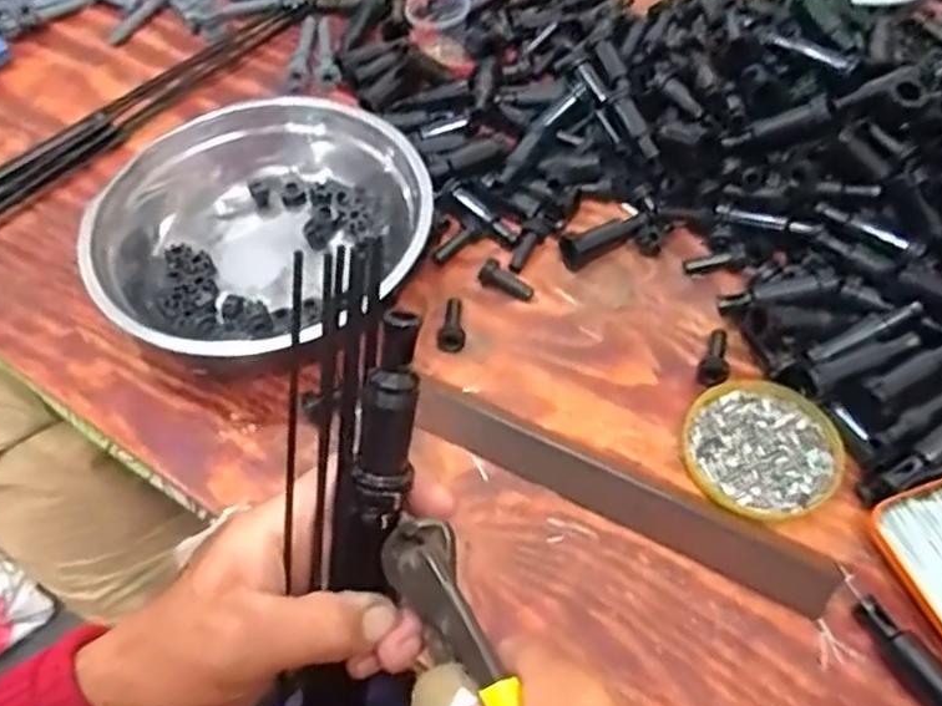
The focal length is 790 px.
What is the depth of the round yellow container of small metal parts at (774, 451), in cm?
45.2
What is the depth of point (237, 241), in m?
0.510
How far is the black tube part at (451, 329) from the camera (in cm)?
51.2
